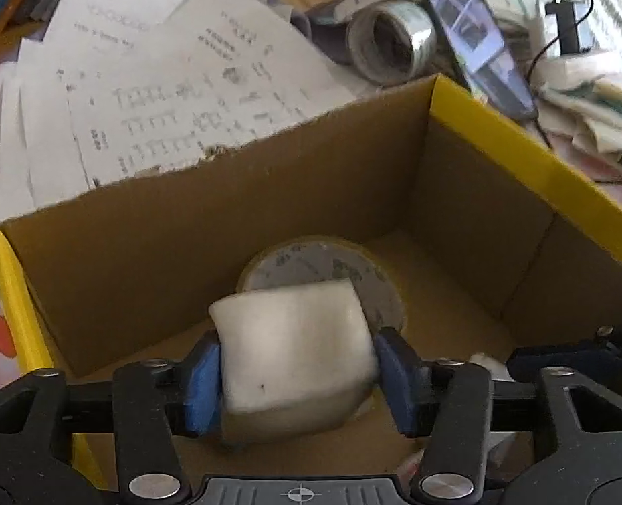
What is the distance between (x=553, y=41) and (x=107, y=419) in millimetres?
548

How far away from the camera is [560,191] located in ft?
0.73

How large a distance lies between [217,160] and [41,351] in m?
0.11

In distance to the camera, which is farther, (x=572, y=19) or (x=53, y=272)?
(x=572, y=19)

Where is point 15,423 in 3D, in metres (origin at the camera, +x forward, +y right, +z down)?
(0.080, -0.057, 0.034)

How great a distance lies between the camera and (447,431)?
2.98 inches

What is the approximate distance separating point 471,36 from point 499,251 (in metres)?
0.28

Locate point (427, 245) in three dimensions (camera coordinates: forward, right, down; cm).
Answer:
(32.5, 7.7, -0.4)

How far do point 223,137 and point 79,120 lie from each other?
0.12 meters

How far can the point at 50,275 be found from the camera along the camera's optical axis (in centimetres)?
19.0

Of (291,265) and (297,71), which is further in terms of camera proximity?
(297,71)

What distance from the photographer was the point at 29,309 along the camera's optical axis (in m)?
0.15

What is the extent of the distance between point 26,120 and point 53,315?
0.759 ft

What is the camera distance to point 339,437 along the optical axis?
242 mm

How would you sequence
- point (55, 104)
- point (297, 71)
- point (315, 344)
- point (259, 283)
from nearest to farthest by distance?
point (315, 344), point (259, 283), point (55, 104), point (297, 71)

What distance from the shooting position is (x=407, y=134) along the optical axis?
0.900ft

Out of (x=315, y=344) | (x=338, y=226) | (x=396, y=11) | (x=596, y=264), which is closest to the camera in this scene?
(x=315, y=344)

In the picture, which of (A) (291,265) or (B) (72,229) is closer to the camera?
(B) (72,229)

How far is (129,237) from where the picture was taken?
20.3cm

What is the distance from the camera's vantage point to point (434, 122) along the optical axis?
0.899 ft

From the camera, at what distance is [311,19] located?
0.50 m

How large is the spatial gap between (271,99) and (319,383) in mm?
358

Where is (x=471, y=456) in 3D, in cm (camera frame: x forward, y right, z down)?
(6.9, 2.4, 3.1)
